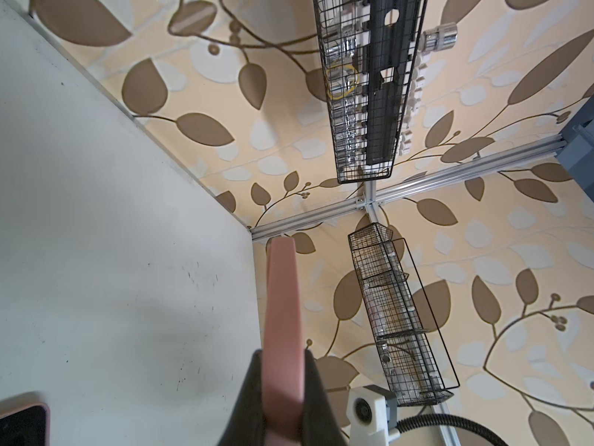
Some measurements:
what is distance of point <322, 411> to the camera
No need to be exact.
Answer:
65 millimetres
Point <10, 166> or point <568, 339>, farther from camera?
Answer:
Point <568, 339>
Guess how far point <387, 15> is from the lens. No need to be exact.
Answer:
247 millimetres
